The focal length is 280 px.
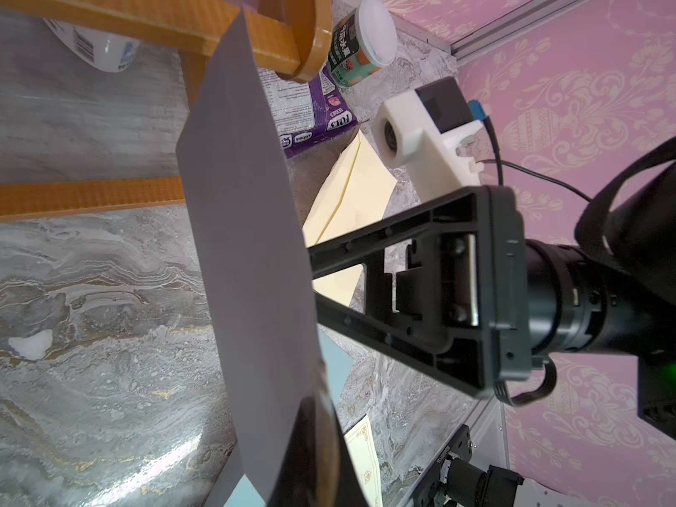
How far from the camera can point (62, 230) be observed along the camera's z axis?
7.38 inches

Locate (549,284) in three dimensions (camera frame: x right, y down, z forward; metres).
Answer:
(0.098, 0.013, 0.142)

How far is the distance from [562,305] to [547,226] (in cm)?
61.6

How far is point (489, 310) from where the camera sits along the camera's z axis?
9.3 cm

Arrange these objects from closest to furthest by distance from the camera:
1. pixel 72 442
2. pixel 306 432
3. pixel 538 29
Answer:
pixel 306 432 < pixel 72 442 < pixel 538 29

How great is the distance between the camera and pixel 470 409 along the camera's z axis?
2.139 feet

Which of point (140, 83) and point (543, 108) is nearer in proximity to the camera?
point (140, 83)

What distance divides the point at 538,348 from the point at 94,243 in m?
0.29

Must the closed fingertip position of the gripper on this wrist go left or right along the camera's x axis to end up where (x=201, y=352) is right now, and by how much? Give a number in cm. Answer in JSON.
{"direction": "left", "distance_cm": 11.9}

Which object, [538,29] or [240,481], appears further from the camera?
[538,29]

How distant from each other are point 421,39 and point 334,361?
579 millimetres

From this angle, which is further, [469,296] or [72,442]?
[72,442]

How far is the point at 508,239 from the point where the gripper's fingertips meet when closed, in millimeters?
81

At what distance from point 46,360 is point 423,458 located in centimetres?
55.0

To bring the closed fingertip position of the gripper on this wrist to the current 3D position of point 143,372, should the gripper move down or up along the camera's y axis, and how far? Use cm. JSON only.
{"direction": "down", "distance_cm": 4.2}

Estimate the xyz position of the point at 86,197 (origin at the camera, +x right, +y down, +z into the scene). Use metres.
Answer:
(-0.170, -0.035, 0.179)

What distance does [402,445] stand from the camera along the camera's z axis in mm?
470

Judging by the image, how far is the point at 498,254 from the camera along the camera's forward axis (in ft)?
0.31

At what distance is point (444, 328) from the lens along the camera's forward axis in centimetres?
9.7

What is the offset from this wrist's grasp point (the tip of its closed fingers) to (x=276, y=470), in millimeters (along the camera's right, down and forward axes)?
(-17, 30, 15)

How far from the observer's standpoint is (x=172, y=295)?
237mm

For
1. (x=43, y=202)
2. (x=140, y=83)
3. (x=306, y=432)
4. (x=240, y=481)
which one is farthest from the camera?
(x=240, y=481)

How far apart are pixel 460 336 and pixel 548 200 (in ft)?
2.25

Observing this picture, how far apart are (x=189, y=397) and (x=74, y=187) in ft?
0.60

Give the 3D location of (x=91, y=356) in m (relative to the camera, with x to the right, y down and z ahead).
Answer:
(-0.183, 0.072, 0.198)

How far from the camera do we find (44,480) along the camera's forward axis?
18.0 centimetres

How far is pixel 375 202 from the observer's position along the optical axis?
0.43m
